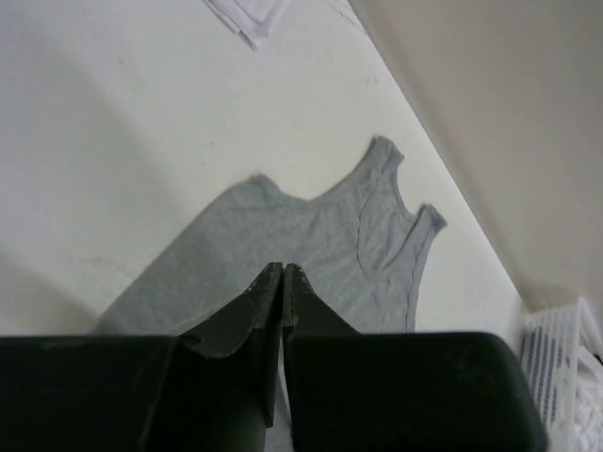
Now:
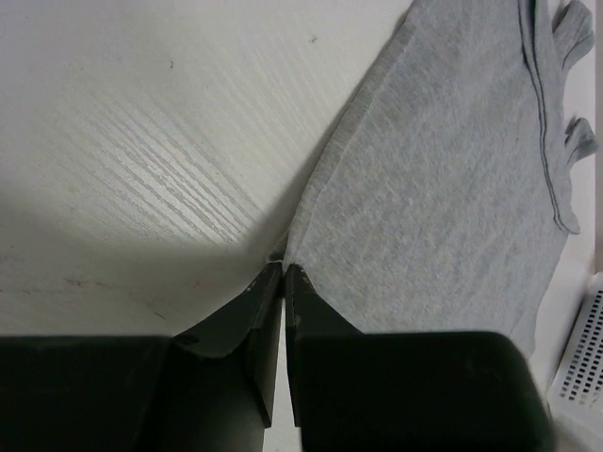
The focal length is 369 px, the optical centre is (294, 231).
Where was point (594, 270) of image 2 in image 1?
[527, 311]
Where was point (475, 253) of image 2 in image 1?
[348, 275]
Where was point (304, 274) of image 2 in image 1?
on the gripper
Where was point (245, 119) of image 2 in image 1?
[167, 195]
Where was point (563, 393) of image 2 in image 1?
hidden
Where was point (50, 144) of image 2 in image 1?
[87, 204]
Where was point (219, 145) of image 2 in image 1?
[154, 205]
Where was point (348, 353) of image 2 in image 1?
on the gripper
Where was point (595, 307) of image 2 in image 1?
[533, 342]
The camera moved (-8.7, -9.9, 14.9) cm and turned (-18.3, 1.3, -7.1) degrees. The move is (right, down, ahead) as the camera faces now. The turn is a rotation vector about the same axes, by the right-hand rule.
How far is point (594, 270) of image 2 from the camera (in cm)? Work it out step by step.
Same point in image 1: (527, 311)
Lens distortion: small
Without the rotation = (527, 311) rotated by (18.3, -1.3, 7.1) degrees = (505, 218)
Parallax in x = 505 - 594 = -89 px
Pixels from centre = 505 - 294 = 211 px
Depth = (focal length × move right - pixels from centre × move ahead) / parallax = (369 × (-8.7) - 211 × 14.9) / (-89) = (-3210.3 - 3143.9) / (-89) = -6354.2 / (-89) = 71.4 cm
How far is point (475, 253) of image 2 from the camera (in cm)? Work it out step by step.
Same point in image 1: (348, 275)
Lens distortion: small
Without the rotation = (348, 275) rotated by (18.3, -1.3, 7.1) degrees = (341, 162)
Parallax in x = 341 - 475 = -134 px
Pixels from centre = 341 - 294 = 47 px
Depth = (focal length × move right - pixels from centre × move ahead) / parallax = (369 × (-8.7) - 47 × 14.9) / (-134) = (-3210.3 - 700.3) / (-134) = -3910.6 / (-134) = 29.2 cm
